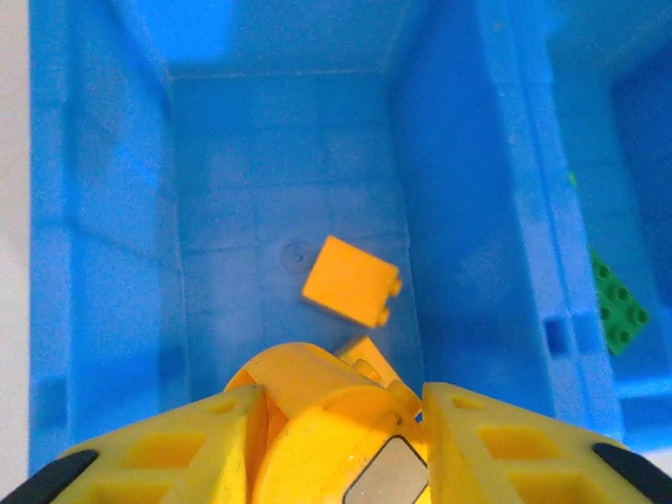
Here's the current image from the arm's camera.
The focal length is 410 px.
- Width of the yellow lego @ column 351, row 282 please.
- 3.7 centimetres.
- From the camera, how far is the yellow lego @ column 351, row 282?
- 19.5 centimetres.
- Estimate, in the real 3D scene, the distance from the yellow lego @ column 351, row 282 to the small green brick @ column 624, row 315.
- 15.5 centimetres.
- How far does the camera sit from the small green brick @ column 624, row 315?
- 22.5 centimetres.
